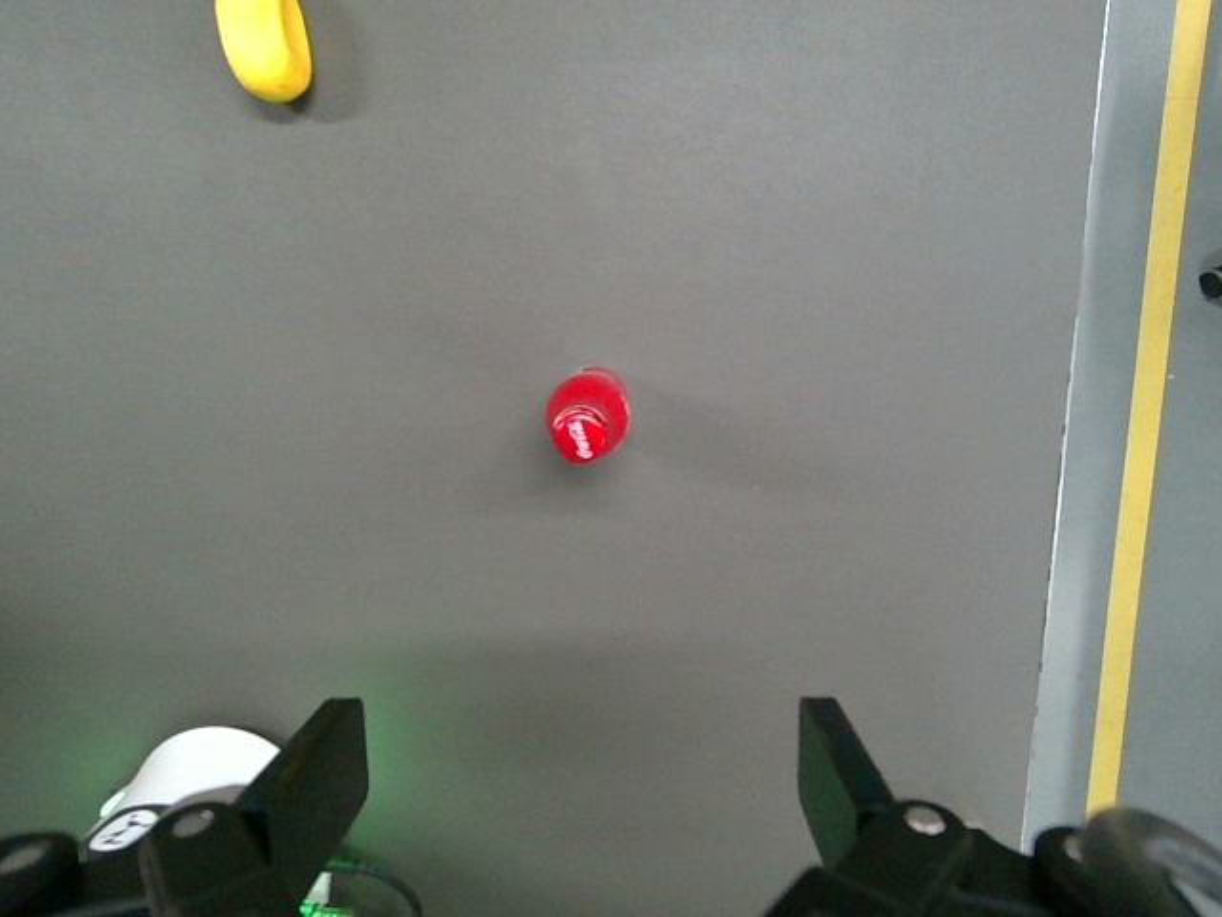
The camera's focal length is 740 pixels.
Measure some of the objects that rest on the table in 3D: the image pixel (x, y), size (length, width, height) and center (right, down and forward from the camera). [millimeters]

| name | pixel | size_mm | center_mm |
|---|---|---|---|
| red bottle | [589, 413] | [47, 45, 148] | [-12, -34, 480] |

